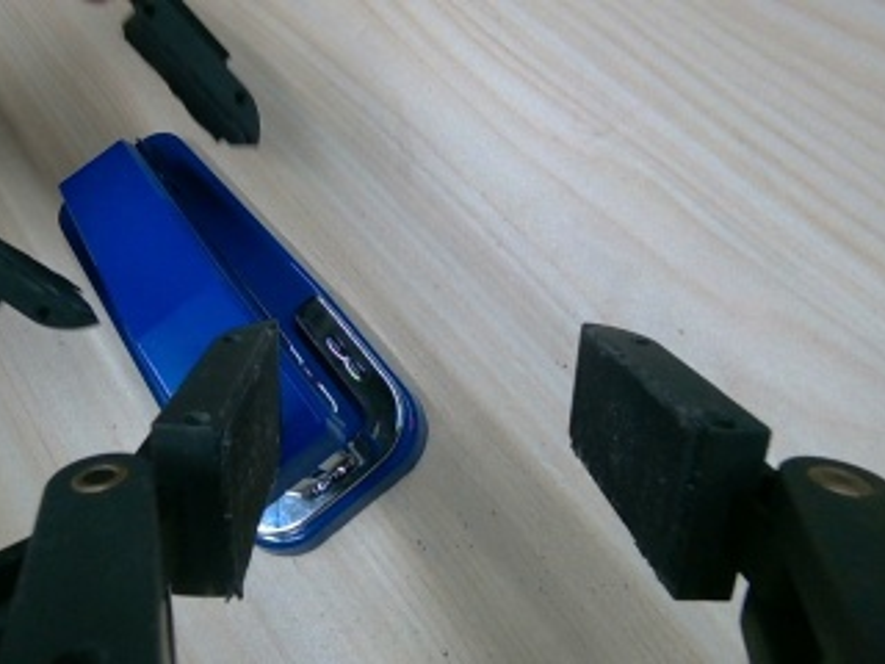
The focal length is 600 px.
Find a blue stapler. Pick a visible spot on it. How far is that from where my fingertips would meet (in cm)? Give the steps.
Where the fingertips would meet: at (422, 366), depth ≈ 11.2 cm
Blue stapler: at (192, 269), depth ≈ 14.3 cm
Forward = object depth − fingertip depth = 14.3 − 11.2 = 3.1 cm
Right of the fingertips ≈ -5.2 cm
Down from the fingertips ≈ -2.1 cm
Straight-line distance = √(forward² + right² + down²) = √(3.1² + (-5.2)² + (-2.1)²) = 6.4 cm
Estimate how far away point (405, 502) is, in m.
0.16
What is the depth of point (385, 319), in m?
0.17
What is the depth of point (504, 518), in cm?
15.4
